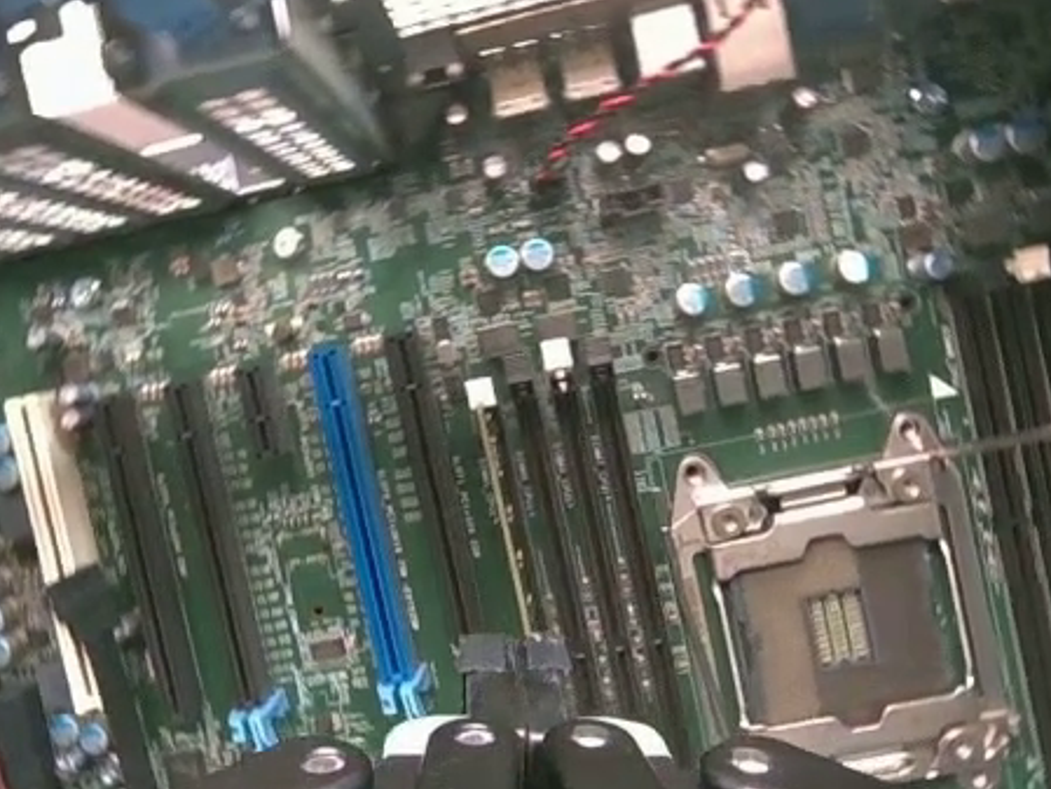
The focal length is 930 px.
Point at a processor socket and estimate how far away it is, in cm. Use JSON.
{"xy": [834, 598], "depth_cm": 23.9}
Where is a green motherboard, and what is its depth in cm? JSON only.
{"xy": [392, 415], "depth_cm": 24.8}
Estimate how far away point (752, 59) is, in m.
0.209
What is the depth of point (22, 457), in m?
0.241
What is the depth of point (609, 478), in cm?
24.1
